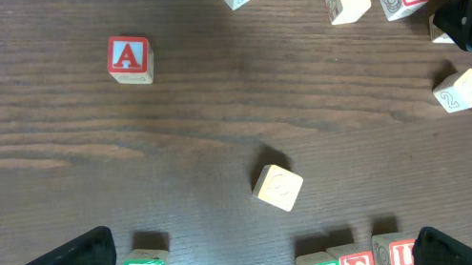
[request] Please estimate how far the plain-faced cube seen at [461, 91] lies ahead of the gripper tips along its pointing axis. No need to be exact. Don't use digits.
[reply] Twenty-two centimetres.
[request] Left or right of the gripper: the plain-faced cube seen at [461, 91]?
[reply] Right.
